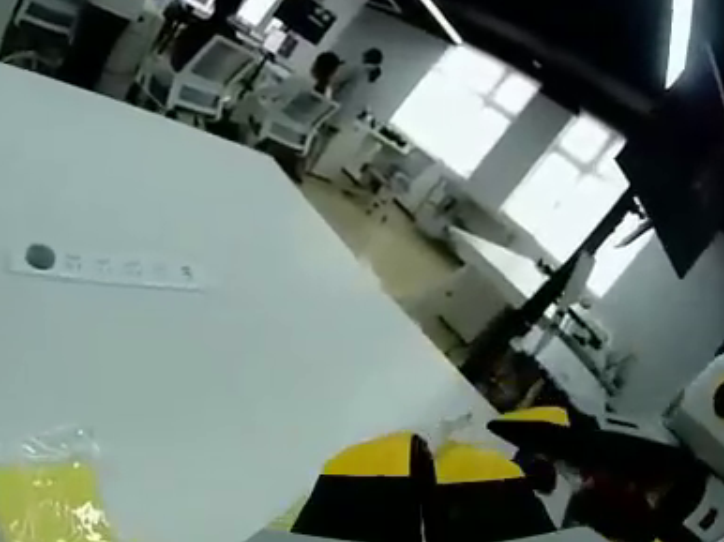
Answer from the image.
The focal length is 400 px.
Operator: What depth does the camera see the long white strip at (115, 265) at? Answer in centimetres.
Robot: ~42.6 cm.
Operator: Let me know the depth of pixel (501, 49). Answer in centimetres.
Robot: ~471.1 cm.
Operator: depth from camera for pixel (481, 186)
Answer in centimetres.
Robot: ~486.5 cm.
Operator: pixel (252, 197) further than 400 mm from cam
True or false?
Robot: True.
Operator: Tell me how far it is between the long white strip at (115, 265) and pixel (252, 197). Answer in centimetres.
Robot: ~45.6 cm.
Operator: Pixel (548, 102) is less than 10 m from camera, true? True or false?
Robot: True.
